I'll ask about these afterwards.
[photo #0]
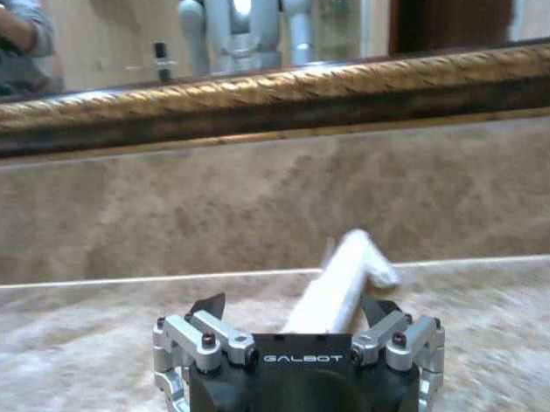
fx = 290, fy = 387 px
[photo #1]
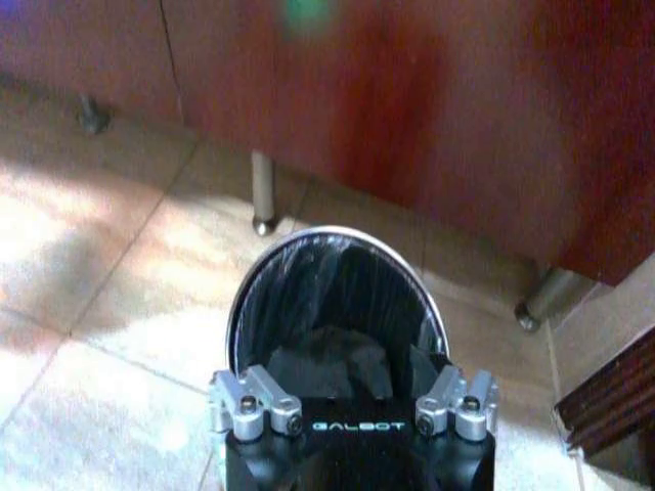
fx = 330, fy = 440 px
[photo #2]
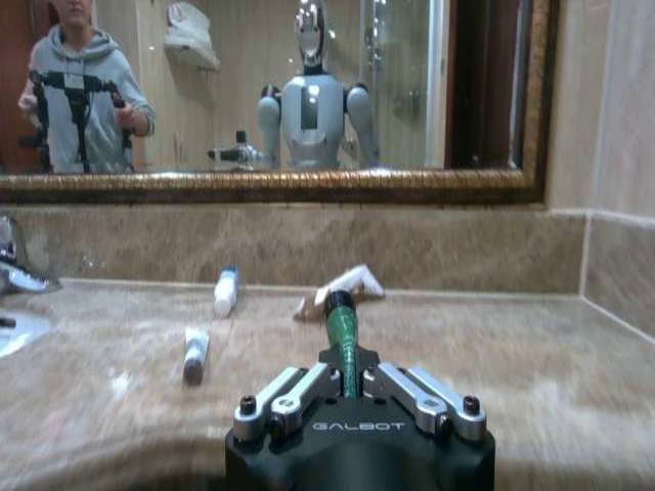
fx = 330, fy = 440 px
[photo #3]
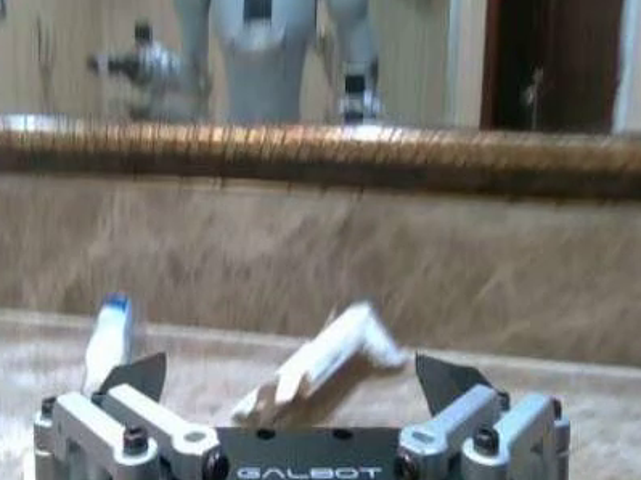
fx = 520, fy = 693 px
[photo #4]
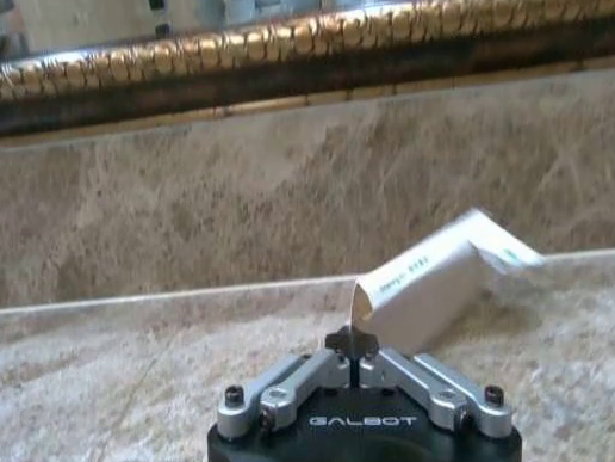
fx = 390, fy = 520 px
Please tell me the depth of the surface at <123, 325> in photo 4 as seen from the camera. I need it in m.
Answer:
I'd estimate 0.358 metres.
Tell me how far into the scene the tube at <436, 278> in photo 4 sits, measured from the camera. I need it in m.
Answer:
Somewhere near 0.267 metres.
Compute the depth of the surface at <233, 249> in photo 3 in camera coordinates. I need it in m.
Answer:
It's 0.568 metres away.
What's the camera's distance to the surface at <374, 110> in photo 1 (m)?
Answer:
Roughly 0.483 metres from the viewpoint.
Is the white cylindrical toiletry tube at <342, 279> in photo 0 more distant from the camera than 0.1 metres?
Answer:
Yes
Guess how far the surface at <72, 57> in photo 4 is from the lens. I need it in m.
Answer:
0.333 metres from the camera.
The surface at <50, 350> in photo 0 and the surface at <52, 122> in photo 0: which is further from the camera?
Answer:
That's the surface at <52, 122> in photo 0.
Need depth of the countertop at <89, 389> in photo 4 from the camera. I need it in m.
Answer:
0.294 metres.
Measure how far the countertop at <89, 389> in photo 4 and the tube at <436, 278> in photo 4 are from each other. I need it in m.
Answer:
Close to 0.258 metres.
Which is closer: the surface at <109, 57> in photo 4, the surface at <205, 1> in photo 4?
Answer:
The surface at <109, 57> in photo 4 is closest.
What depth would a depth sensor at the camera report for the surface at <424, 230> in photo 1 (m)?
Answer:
0.818 metres, roughly.
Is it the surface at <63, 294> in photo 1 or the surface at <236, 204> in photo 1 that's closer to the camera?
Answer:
The surface at <63, 294> in photo 1 sits closer.
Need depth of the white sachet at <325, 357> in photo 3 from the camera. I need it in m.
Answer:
Close to 0.455 metres.
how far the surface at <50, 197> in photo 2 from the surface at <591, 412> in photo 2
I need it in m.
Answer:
Straight line: 0.981 metres.
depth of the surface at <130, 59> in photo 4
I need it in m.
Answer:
Around 0.328 metres.
